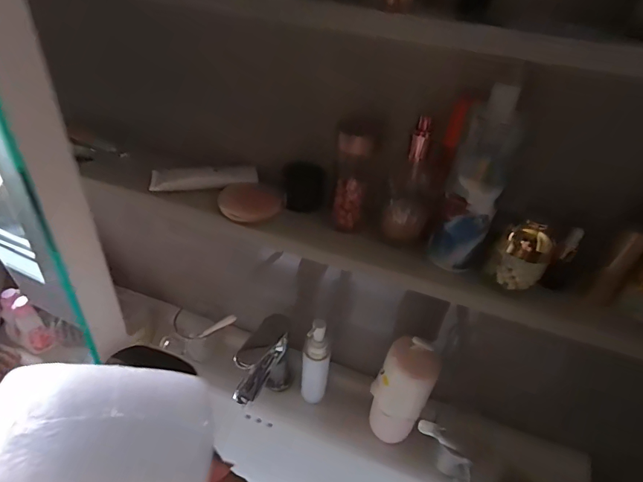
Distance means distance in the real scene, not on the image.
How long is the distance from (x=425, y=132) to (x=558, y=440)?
504mm

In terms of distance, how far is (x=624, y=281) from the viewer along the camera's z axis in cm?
38.5

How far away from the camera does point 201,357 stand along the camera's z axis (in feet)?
2.293

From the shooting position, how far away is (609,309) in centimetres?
39.4

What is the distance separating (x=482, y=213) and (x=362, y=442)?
45.3 centimetres

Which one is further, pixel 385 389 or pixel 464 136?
pixel 385 389

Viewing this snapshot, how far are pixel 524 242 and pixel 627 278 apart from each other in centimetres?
10.9

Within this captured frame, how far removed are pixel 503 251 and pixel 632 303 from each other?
12.6cm

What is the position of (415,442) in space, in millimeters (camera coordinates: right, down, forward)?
(142, 304, 621)

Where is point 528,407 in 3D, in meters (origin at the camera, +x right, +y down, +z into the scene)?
(0.314, 0.253, 0.626)

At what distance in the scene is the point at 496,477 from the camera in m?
0.597

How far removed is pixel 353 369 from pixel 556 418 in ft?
1.002

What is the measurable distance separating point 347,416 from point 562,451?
1.023ft

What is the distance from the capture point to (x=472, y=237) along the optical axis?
390 millimetres

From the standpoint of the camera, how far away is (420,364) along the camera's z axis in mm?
535

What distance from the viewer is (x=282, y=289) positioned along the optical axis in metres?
0.754

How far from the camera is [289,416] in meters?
0.686

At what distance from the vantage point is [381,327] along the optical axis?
27.15 inches

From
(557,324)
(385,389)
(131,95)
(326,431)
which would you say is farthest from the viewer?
(326,431)

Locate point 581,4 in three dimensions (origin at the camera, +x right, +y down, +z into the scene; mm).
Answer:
(211, -192, 335)

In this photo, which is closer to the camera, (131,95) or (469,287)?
(469,287)

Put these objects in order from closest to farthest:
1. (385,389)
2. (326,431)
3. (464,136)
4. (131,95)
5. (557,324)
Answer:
(464,136)
(557,324)
(131,95)
(385,389)
(326,431)

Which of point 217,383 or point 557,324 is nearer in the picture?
point 557,324
